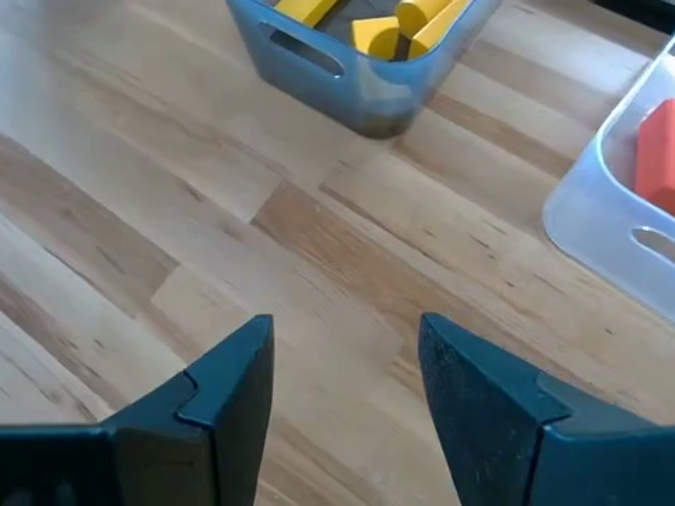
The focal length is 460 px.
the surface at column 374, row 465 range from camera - 0.24 m.
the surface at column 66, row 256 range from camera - 0.28 m.
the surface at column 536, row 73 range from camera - 0.32 m.
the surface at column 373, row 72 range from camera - 0.24 m.
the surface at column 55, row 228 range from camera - 0.28 m.
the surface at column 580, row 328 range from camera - 0.26 m.
